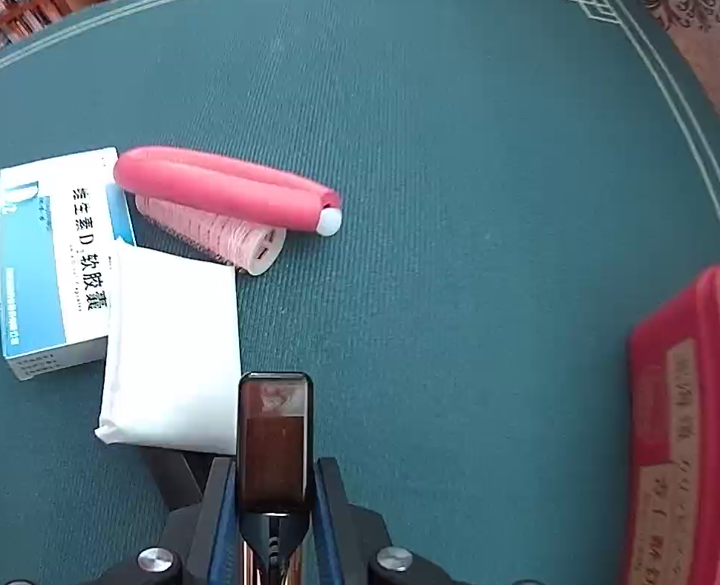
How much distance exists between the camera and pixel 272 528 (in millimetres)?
100

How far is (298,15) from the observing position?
0.890 feet

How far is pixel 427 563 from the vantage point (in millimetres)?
74

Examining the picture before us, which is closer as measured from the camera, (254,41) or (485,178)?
(485,178)

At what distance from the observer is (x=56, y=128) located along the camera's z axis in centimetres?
25.6

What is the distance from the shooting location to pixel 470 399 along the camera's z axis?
16.6cm

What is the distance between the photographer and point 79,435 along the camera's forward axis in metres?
0.168

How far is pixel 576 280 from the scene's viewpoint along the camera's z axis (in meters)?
0.183

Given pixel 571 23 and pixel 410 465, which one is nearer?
pixel 410 465

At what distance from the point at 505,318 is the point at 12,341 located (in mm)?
197

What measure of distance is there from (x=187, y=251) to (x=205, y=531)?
147 millimetres

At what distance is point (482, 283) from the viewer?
0.605 feet

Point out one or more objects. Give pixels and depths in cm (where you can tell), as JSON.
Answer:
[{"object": "red rectangular tin", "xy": [674, 465]}, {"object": "white-and-blue cardboard box", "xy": [57, 263], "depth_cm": 16.4}, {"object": "bristly pink roller", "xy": [214, 231], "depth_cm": 17.8}, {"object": "soft white packet", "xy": [174, 354], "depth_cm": 14.0}, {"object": "small dark glossy bottle", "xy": [274, 442], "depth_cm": 10.6}]

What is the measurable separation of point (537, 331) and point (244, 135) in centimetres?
17.1

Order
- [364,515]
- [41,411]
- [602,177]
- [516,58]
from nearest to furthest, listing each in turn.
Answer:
1. [364,515]
2. [41,411]
3. [602,177]
4. [516,58]

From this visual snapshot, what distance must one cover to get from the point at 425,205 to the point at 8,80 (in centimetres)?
40.0

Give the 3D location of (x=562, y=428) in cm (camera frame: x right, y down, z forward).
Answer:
(8.0, 4.8, 15.9)

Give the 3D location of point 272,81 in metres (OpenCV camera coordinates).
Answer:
(-0.045, -0.124, 0.244)
